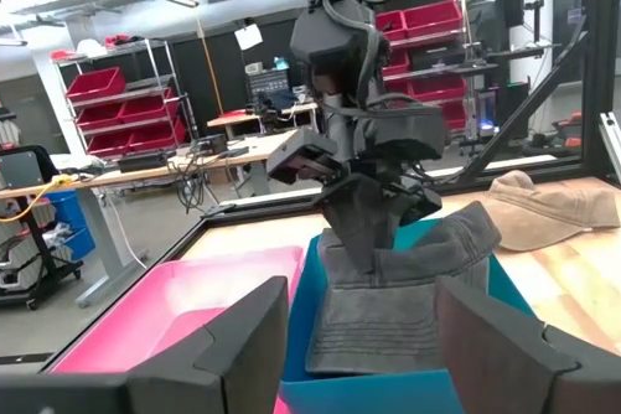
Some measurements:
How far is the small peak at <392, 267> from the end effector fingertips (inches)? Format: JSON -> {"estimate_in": 8.8}
